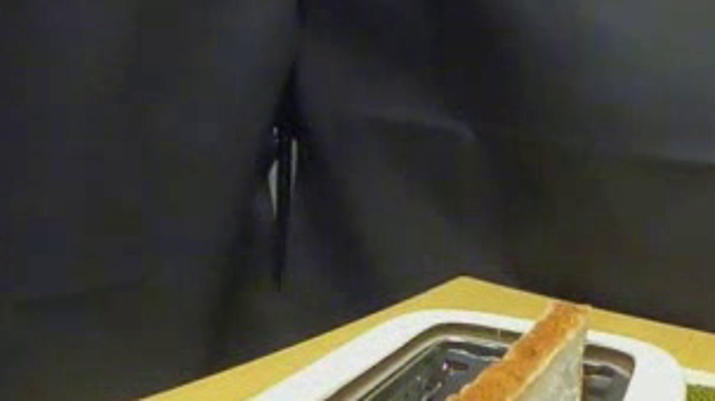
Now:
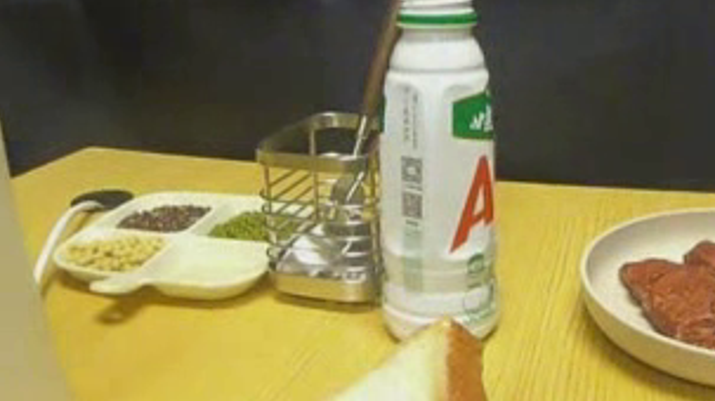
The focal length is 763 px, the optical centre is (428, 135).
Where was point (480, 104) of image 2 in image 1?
out of view
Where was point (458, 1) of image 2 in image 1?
out of view
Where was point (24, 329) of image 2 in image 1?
out of view
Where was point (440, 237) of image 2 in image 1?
out of view
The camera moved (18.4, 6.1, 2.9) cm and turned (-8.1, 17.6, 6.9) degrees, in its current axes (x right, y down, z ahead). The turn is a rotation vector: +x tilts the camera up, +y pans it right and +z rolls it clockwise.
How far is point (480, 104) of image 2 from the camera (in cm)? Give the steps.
Same point in image 1: out of view, so can't triangulate
Depth: about 37.5 cm
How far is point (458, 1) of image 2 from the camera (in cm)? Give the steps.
Same point in image 1: out of view, so can't triangulate
Depth: about 37.2 cm
